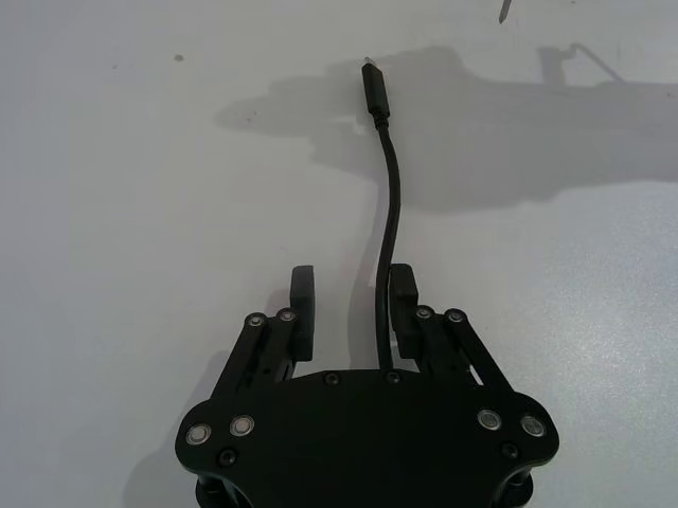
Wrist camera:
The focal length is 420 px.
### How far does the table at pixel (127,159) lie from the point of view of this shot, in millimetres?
221 mm.

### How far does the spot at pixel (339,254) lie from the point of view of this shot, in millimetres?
196 mm.

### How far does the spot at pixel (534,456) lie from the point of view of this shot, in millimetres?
95 mm.

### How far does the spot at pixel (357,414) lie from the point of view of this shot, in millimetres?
106 mm.

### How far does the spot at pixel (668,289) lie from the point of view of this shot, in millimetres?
190 mm.

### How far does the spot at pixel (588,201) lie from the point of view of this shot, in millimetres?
206 mm.

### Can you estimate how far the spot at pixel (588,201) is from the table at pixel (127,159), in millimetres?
238 mm.

